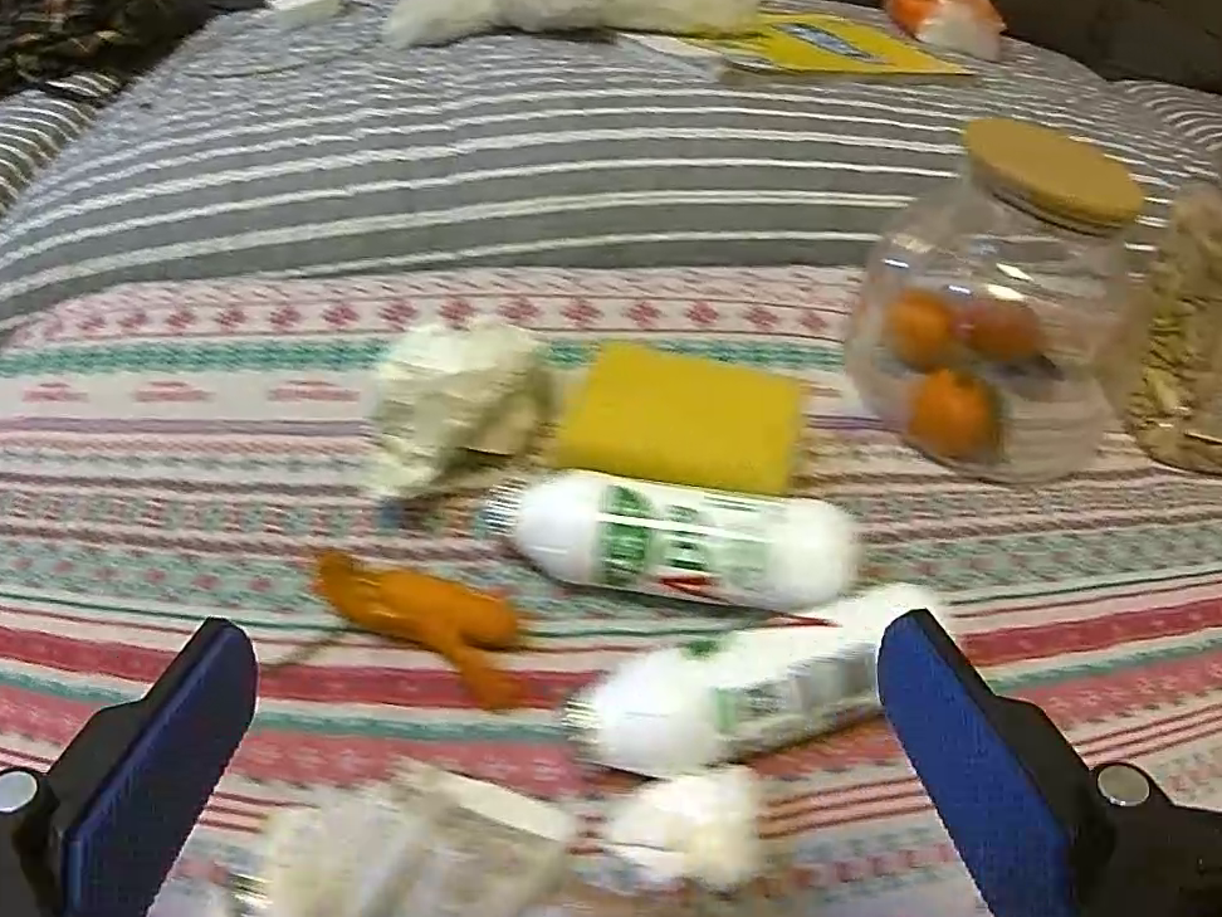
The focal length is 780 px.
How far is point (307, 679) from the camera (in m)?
0.23
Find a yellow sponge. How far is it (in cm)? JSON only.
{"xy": [685, 416], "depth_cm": 28.0}
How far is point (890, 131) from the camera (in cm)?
42.3
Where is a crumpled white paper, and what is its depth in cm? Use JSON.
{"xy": [459, 398], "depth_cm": 27.6}
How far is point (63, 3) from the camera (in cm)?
59.0
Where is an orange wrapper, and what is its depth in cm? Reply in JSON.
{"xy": [421, 611], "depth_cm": 23.6}
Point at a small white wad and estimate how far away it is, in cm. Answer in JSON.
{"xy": [692, 825], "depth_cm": 18.2}
